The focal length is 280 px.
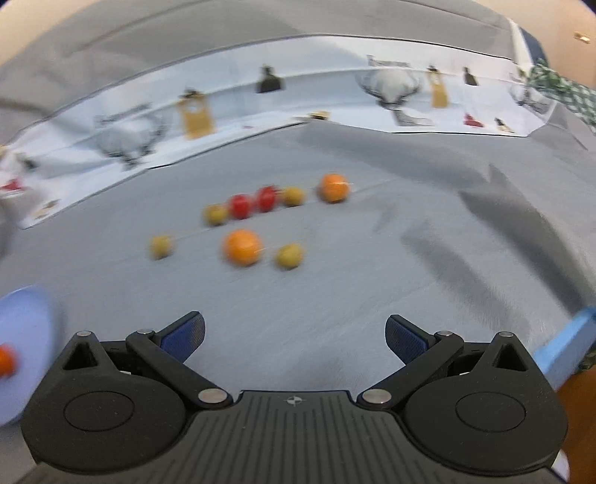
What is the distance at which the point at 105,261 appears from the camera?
0.312 meters

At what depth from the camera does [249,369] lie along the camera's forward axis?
212 mm

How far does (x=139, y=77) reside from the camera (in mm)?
431

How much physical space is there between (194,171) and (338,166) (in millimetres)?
242

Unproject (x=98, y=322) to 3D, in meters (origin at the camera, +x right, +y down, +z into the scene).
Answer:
(-0.217, 0.079, 0.244)

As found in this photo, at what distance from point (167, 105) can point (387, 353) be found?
589mm

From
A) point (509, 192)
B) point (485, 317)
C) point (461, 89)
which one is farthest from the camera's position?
point (461, 89)

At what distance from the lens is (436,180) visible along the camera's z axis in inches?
15.02

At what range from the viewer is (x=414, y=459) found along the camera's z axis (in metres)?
0.036

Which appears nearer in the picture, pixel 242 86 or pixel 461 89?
pixel 242 86

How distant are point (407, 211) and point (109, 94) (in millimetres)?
613

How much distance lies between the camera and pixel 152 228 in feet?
1.155

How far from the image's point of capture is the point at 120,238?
0.343 metres

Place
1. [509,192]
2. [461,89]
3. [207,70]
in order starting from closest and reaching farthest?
[509,192] → [207,70] → [461,89]

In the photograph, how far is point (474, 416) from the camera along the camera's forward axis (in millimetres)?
43

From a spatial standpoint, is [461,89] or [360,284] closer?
[360,284]

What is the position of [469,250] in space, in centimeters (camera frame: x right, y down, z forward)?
(20.6, 0.0, 28.6)

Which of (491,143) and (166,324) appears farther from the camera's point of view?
(491,143)

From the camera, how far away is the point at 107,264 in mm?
307

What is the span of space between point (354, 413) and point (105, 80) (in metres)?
0.670

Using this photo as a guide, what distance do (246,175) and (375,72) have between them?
41.8cm

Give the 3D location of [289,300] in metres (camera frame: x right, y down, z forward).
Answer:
(-0.006, 0.048, 0.262)

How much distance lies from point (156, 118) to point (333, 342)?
0.554 meters
